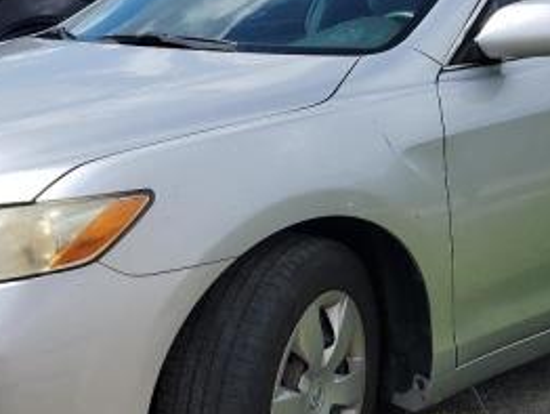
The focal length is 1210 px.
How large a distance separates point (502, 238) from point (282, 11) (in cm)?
89

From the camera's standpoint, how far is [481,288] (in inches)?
123

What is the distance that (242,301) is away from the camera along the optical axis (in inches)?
100

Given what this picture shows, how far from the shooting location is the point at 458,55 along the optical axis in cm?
314

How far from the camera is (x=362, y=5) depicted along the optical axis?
3331mm

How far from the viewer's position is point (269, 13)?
11.3ft

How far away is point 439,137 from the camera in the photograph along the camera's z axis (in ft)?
9.81

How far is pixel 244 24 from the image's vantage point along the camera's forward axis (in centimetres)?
342

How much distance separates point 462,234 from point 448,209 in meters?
0.09

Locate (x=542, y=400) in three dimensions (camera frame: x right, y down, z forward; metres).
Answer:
(0.82, 0.59, 3.70)

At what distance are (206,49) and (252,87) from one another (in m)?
0.47

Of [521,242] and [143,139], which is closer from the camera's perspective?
[143,139]

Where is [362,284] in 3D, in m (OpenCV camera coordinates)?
(0.21, 0.18, 2.86)

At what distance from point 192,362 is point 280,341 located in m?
0.20

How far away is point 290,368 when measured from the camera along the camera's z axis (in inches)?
106

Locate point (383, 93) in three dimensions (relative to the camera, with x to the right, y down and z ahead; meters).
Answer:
(0.26, -0.27, 2.94)

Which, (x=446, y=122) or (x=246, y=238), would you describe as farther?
(x=446, y=122)

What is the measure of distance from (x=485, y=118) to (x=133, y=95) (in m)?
0.93

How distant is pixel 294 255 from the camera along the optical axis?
8.74ft

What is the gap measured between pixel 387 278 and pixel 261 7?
945mm
